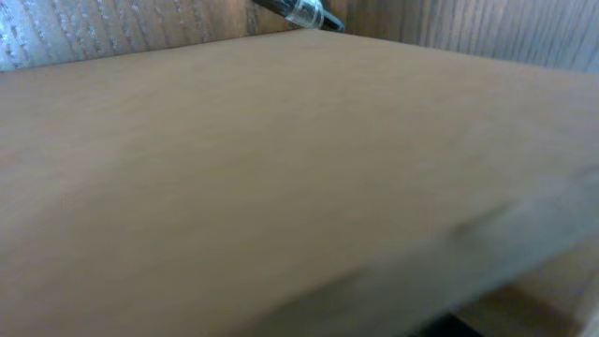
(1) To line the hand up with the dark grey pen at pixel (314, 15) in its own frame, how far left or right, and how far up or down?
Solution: 0.2 inches to the right, 2.9 inches up
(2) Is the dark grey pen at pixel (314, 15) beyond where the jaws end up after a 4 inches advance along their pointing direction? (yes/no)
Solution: no
